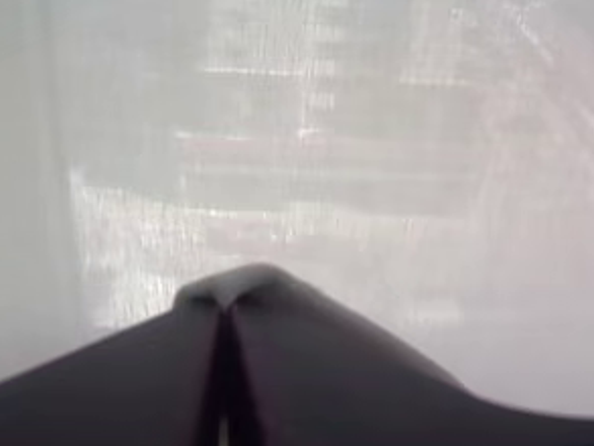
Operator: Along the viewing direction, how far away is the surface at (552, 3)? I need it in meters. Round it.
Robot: It's about 0.33 m away.
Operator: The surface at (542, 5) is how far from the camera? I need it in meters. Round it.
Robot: It's roughly 0.33 m from the lens.
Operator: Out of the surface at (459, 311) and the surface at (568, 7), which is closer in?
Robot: Going with the surface at (568, 7).
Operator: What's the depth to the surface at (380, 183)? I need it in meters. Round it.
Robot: That's 0.40 m.
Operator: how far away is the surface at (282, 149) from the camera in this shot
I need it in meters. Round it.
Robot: 0.38 m, roughly.
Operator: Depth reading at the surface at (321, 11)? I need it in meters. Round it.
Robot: The camera is 0.33 m from the surface at (321, 11).
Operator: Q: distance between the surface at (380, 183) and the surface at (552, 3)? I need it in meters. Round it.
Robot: Estimated: 0.14 m.
